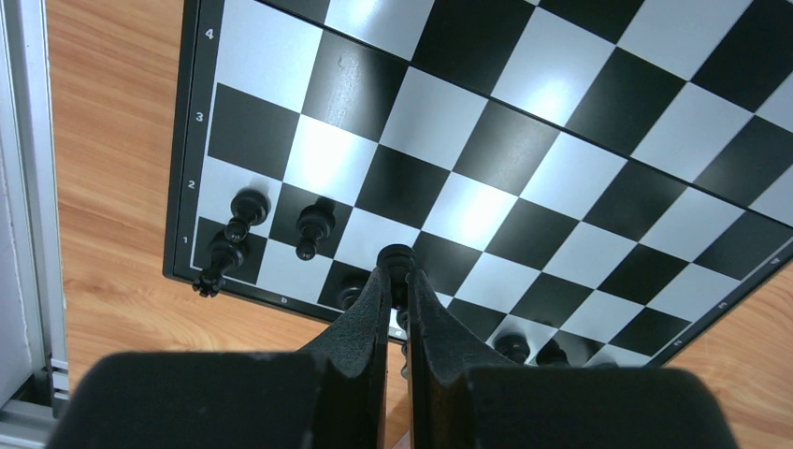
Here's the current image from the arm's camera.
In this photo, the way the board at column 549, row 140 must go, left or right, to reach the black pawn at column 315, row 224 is left.
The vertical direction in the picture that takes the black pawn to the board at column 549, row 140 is up.
